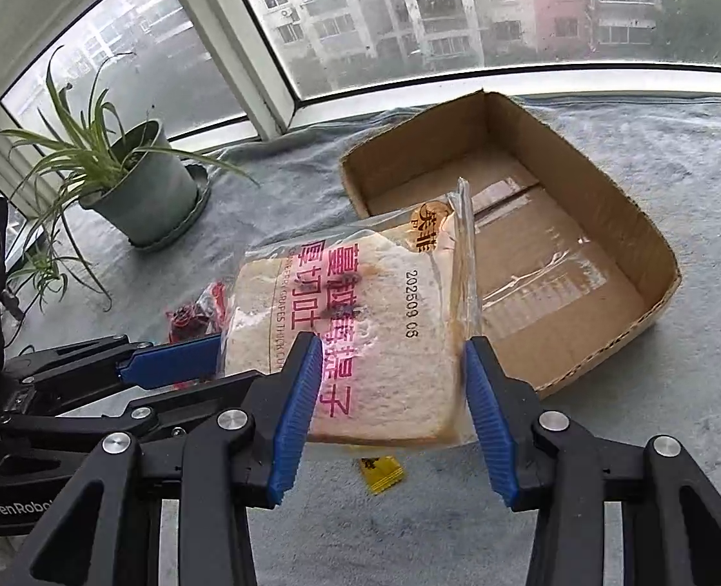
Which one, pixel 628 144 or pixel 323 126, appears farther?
pixel 323 126

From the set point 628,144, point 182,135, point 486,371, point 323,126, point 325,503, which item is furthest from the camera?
point 182,135

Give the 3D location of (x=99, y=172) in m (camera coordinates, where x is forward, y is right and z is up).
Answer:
(0.397, -0.326, 0.136)

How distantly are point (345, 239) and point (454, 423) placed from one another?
7.4 centimetres

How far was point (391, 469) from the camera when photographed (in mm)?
254

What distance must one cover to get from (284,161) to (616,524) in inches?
19.72

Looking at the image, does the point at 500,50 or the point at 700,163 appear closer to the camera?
the point at 700,163

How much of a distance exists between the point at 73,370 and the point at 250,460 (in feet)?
0.426

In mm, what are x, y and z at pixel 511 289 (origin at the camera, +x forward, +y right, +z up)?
(289, 115, 1)

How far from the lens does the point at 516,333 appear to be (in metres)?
0.272

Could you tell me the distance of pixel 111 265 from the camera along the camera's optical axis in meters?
0.507

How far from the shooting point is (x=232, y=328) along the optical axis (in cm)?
15.4

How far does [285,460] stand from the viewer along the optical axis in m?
0.078

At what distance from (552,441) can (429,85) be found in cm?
45.6

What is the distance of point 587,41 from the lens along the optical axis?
331 mm

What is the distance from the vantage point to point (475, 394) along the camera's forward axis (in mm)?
101

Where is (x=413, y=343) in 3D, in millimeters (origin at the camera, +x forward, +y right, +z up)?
(118, 16, -15)

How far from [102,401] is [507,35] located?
62.7 centimetres

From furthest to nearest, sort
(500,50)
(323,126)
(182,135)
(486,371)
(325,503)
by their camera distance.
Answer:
(182,135), (323,126), (500,50), (325,503), (486,371)

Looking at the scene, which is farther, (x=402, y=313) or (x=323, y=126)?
(x=323, y=126)

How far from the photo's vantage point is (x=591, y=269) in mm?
269

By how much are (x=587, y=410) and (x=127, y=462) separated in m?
0.261

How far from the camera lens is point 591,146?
330 mm
